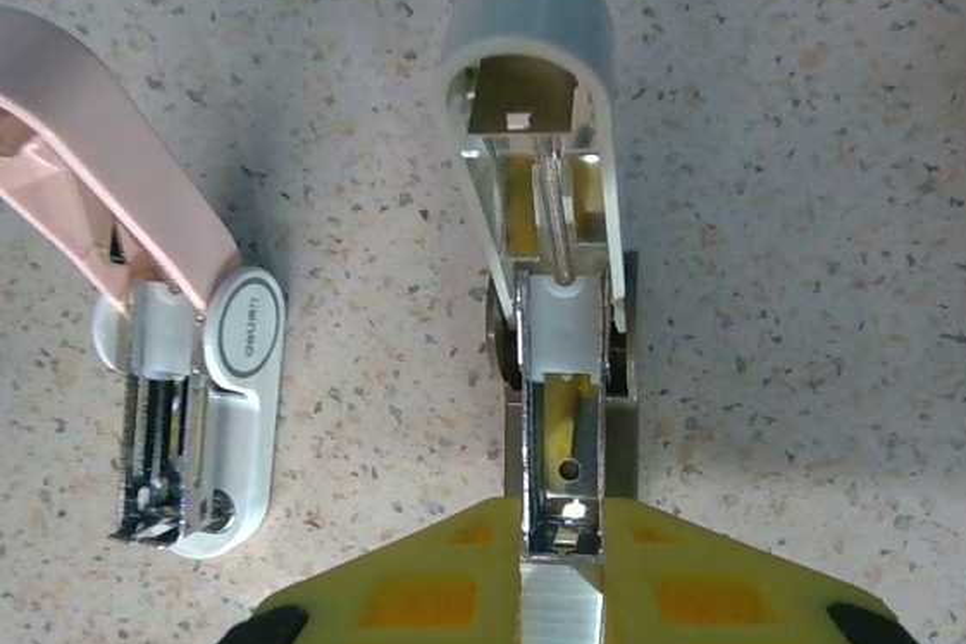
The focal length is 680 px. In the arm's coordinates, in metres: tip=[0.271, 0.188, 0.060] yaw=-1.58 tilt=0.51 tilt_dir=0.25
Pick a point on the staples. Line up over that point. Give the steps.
Staples: pixel (560, 631)
Spot straight below the gripper: (587, 479)
Offset right in the picture ~ -0.004 m
Offset up in the picture ~ -0.025 m
Picture right, in the arm's axes = (cos(yaw), sin(yaw)) = (cos(-1.58), sin(-1.58)) = (-0.009, -1.000)
Picture up, in the arm's axes = (-sin(yaw), cos(yaw)) = (1.000, -0.009)
Move = offset right * picture right + offset up * picture up = -0.004 * (-0.009, -1.000) + (-0.025) * (1.000, -0.009) = (-0.025, 0.004) m
New position = tip + move = (0.271, 0.188) + (-0.025, 0.004) = (0.246, 0.192) m
Length of the move = sqrt((-0.025)**2 + 0.004**2) = 0.025 m
Lined up before the move (within 0.02 m)? 0.025 >= 0.02, so no
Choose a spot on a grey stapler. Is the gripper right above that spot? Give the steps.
Grey stapler: pixel (551, 210)
Spot straight below the gripper: (587, 479)
Offset right in the picture ~ -0.001 m
Offset up in the picture ~ 0.047 m
Picture right, in the arm's axes = (cos(yaw), sin(yaw)) = (cos(-1.58), sin(-1.58)) = (-0.009, -1.000)
Picture up, in the arm's axes = (-sin(yaw), cos(yaw)) = (1.000, -0.009)
Move = offset right * picture right + offset up * picture up = -0.001 * (-0.009, -1.000) + 0.047 * (1.000, -0.009) = (0.047, 0.001) m
New position = tip + move = (0.271, 0.188) + (0.047, 0.001) = (0.318, 0.189) m
Length of the move = sqrt(0.047**2 + 0.001**2) = 0.047 m
Lined up (within 0.02 m)? 0.047 >= 0.02, so no
